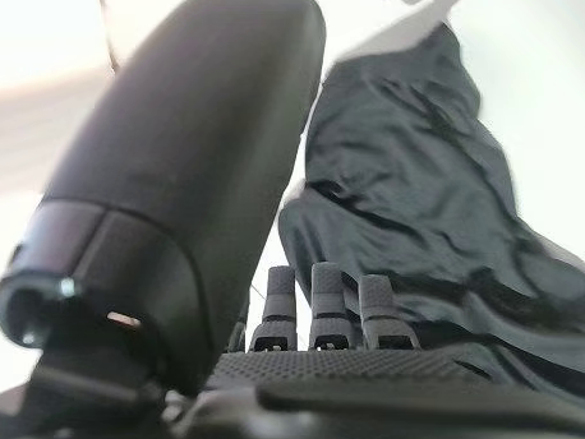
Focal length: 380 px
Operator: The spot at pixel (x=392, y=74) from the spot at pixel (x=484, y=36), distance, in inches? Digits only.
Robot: 2.8
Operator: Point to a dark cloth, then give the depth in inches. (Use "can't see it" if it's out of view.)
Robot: (x=440, y=202), 14.2 inches
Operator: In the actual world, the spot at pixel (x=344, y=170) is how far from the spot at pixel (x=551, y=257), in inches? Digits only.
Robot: 8.6
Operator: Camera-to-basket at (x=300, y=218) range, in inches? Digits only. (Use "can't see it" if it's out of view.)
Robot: can't see it
